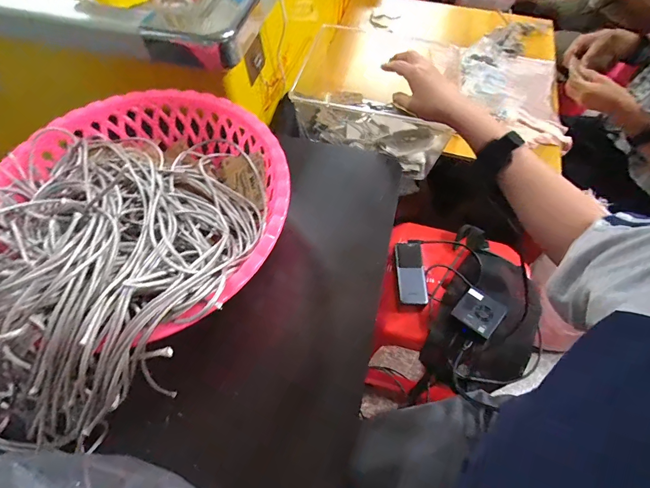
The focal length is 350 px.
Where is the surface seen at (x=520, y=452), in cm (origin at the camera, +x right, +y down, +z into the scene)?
(15.6, 16.7, 28.2)

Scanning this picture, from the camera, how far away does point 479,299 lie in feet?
2.144

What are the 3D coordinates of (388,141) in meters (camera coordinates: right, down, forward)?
(0.131, -0.211, 0.727)

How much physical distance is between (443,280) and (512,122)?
453mm

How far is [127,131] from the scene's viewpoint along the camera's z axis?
1.470 ft

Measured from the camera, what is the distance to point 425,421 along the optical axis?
0.471 metres

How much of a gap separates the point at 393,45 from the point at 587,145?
2.189 ft

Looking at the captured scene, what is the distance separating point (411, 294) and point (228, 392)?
39.4 centimetres

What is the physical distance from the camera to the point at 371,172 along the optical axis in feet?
1.658

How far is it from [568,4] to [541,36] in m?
0.964

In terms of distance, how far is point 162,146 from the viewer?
46.4cm

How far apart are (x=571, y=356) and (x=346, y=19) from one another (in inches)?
45.98

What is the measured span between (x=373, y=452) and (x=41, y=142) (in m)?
0.533

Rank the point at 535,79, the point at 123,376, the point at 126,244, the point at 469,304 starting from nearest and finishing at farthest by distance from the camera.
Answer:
the point at 123,376, the point at 126,244, the point at 469,304, the point at 535,79

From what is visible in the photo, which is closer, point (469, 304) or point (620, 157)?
point (469, 304)

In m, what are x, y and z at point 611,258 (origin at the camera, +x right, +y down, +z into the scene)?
(0.251, 0.013, 0.308)

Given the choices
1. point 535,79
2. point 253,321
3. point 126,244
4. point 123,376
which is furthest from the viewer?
point 535,79

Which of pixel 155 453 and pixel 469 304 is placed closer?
pixel 155 453

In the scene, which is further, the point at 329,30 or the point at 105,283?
the point at 329,30

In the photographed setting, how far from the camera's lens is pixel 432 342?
2.209ft

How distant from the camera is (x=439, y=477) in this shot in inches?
16.14

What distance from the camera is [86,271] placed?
11.39 inches

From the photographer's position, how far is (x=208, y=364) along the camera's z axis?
0.387m
